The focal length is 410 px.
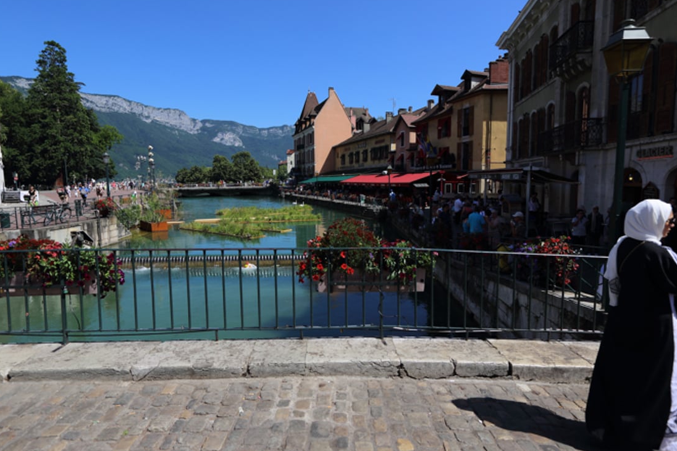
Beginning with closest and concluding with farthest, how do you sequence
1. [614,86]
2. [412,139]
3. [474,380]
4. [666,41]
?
[474,380] → [666,41] → [614,86] → [412,139]

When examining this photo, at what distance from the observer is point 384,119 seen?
5883cm

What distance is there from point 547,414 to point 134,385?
3823 millimetres

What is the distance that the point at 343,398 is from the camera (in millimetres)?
3821

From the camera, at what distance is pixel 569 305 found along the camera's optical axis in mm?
7302

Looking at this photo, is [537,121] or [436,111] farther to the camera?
[436,111]

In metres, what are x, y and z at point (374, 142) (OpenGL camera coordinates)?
(4.59, 10.58, -52.28)

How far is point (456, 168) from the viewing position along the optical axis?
33.9 metres

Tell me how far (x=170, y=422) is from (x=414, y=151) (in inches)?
1612

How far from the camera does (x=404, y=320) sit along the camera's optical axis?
36.6 feet

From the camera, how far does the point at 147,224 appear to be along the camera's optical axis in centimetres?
2781

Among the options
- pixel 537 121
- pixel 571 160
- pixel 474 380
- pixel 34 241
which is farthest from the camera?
pixel 537 121

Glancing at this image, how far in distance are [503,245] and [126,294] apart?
11.9 metres

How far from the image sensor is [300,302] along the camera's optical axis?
1262cm

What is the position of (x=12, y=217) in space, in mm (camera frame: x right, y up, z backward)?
(-16130, 407, -20702)

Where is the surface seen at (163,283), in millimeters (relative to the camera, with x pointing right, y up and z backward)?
(-6133, -2029, -14636)

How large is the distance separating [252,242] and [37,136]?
4158 centimetres

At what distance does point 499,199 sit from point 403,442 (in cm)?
2076

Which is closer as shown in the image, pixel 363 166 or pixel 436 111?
pixel 436 111

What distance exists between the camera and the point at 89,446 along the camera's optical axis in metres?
3.12

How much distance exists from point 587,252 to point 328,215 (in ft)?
98.5

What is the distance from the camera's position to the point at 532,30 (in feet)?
65.8

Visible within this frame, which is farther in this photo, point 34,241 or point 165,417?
point 34,241
